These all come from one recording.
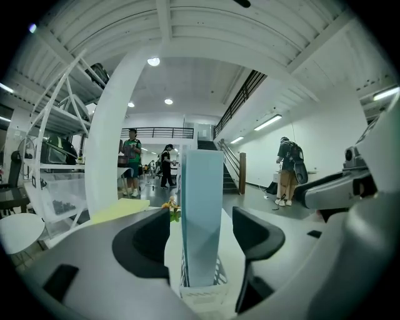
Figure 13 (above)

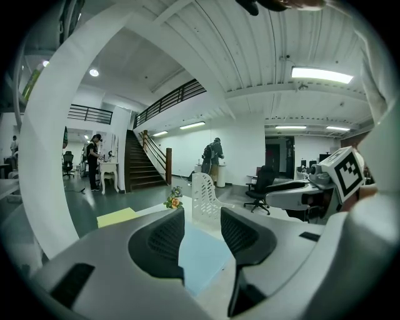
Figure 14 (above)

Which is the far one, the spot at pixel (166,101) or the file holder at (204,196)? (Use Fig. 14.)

Probably the spot at pixel (166,101).

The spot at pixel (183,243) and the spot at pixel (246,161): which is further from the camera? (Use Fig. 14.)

The spot at pixel (246,161) lies farther out.

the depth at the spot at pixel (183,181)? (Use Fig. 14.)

Approximately 3.67 meters.

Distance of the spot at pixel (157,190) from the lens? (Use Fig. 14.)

It's about 2.52 meters away.

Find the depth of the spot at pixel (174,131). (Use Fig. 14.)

Around 4.84 meters.

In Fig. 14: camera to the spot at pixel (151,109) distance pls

4.27 meters, roughly.

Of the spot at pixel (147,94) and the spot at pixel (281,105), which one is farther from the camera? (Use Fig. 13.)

The spot at pixel (147,94) is farther.

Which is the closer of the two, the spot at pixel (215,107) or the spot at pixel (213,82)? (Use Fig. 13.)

The spot at pixel (213,82) sits closer.

